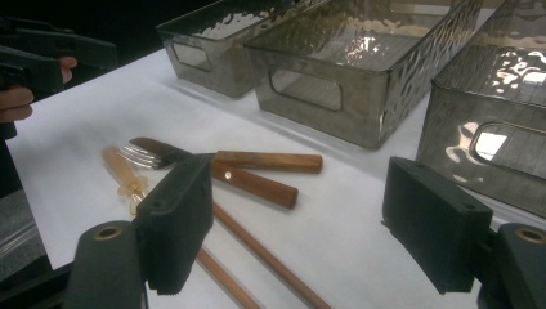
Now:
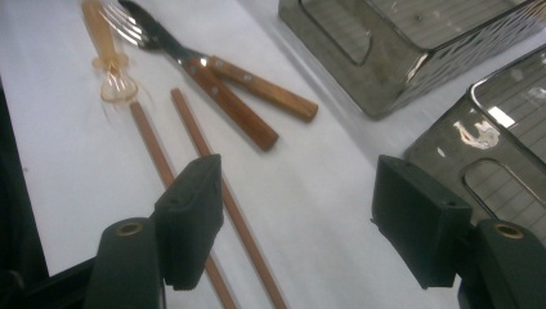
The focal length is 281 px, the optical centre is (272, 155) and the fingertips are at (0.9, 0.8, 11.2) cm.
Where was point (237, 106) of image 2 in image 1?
[251, 179]
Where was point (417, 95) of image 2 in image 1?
[400, 118]
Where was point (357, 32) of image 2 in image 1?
[327, 88]
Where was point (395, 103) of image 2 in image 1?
[385, 127]
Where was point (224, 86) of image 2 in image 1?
[235, 169]
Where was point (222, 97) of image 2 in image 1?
[236, 177]
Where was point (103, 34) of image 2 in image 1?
[123, 167]
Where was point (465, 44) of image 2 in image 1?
[413, 62]
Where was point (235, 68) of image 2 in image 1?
[239, 153]
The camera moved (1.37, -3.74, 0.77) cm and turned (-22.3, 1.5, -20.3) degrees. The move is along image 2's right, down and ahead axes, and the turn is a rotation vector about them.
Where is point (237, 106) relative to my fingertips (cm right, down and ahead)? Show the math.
In image 1: (251, 179)
Lens distortion: small
Without the rotation = (251, 179) rotated by (22.3, -1.5, 20.3) degrees = (255, 58)
Shift in y = 58 - 106 = -48 px
Pixels from centre = 58 - 155 = -97 px
Depth = (focal length * move down - pixels from centre * move ahead) / shift = (281 * (-3.74) - (-97) * 0.77) / (-48) = (-1050.94 - (-74.69)) / (-48) = -976.25 / (-48) = 20.3 cm
Right of the camera = (x - centre x) * depth / focal length = (237 - 272) * 20.3 / 281 = -2.5 cm
Down from the camera = (y - centre y) * depth / focal length = (106 - 155) * 20.3 / 281 = -3.5 cm
From the fingertips = (right, down, depth) - fingertips = (-2.5, -3.5, 20.3) - (0.9, 0.8, 11.2) = (-3.4, -4.3, 9.1) cm
Is that point where the fingertips would close? no
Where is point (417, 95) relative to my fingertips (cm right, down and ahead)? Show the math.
In image 1: (400, 118)
Lens distortion: small
Without the rotation = (400, 118) rotated by (22.3, -1.5, 20.3) degrees = (429, 52)
Shift in y = 52 - 95 = -43 px
Pixels from centre = 52 - 155 = -103 px
Depth = (focal length * move down - pixels from centre * move ahead) / shift = (281 * (-3.74) - (-103) * 0.77) / (-43) = (-1050.94 - (-79.31)) / (-43) = -971.63 / (-43) = 22.6 cm
Right of the camera = (x - centre x) * depth / focal length = (417 - 272) * 22.6 / 281 = 11.7 cm
Down from the camera = (y - centre y) * depth / focal length = (95 - 155) * 22.6 / 281 = -4.8 cm
From the fingertips = (right, down, depth) - fingertips = (11.7, -4.8, 22.6) - (0.9, 0.8, 11.2) = (10.8, -5.6, 11.4) cm
Is that point where the fingertips would close? no
